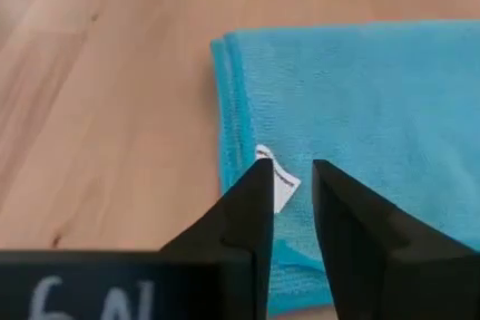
Give the lateral move that would center the gripper on the teal-blue microfiber towel at 439,106. [millimetres] 91 right
how far the small white sewn-in care tag at 287,182 from gripper fingers
[millimetres] Digits only. 59
What is the remaining forward travel for the fingers to reach the teal-blue microfiber towel at 439,106? [millimetres] Digits only. 96
